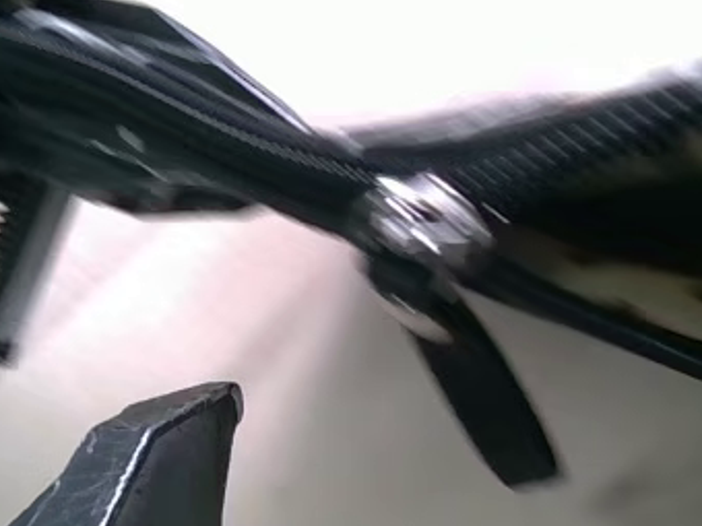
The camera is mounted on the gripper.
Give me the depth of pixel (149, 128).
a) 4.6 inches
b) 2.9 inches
a
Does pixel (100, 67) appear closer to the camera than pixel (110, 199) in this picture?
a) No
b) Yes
b
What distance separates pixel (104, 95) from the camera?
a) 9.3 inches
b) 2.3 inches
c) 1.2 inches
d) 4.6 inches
d
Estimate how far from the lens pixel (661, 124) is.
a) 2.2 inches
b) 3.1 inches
b
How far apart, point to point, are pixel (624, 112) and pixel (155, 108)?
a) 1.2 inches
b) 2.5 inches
b
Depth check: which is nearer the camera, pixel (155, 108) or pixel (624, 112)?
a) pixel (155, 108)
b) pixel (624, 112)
b
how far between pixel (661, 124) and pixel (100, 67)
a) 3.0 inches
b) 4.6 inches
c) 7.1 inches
a
